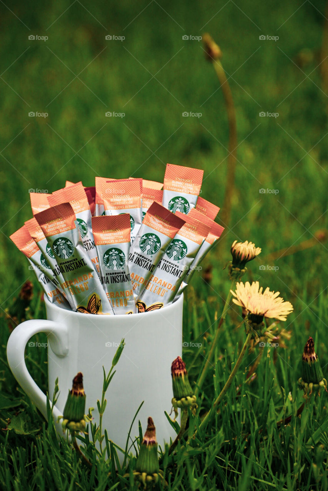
Q: Is the mug handle @ (19, 357) small enough across to fit a 0.9 inches opening?
A: no
Q: To pick up the flower stem @ (214, 340), how wide is it across?
A: roughly 0.1 inches
Q: How long would the dandelion bud @ (182, 387) be if I held it up to a ruler?
A: roughly 1.2 inches
Q: Exceeds 5 inches in width: the white ceramic mug @ (100, 351)?
A: no
